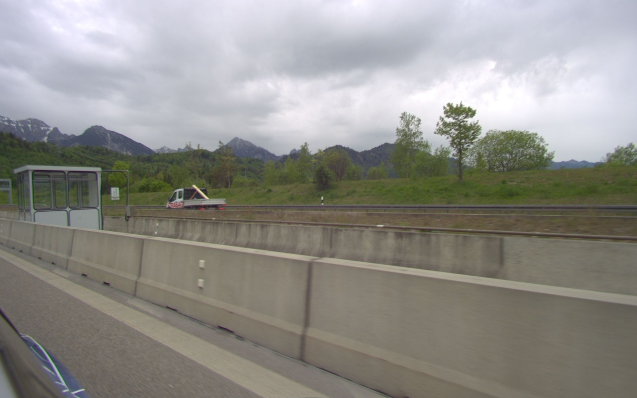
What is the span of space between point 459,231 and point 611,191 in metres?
20.9

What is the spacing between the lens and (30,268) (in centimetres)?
771

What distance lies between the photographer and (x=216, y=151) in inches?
2181

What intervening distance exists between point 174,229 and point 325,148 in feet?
98.3

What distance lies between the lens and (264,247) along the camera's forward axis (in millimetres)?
8891

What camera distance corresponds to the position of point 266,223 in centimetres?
958

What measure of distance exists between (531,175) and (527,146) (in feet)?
30.2

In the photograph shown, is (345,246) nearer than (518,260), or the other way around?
(518,260)

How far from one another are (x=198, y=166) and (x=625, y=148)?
163ft

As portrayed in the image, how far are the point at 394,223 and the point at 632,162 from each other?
34.2 m

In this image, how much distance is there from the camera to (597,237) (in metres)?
5.03

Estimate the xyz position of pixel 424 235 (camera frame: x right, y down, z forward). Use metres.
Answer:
(2.10, 0.69, 6.26)

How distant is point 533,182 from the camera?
2461cm

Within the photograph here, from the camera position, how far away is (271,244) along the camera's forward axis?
881cm

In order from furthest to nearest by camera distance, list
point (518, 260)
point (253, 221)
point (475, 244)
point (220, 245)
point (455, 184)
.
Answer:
point (455, 184) > point (220, 245) > point (253, 221) > point (475, 244) > point (518, 260)

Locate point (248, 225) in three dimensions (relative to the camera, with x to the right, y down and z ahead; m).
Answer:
(-1.86, 0.78, 9.45)

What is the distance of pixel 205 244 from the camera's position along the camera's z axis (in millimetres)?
10497

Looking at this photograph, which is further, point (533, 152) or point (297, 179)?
point (297, 179)

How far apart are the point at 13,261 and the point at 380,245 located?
9.34 metres

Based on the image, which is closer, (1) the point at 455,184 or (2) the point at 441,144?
(1) the point at 455,184

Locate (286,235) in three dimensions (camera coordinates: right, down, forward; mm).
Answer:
(-699, 938, 8498)

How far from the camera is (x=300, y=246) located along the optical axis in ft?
26.6

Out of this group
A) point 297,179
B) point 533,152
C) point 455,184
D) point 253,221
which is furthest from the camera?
point 297,179
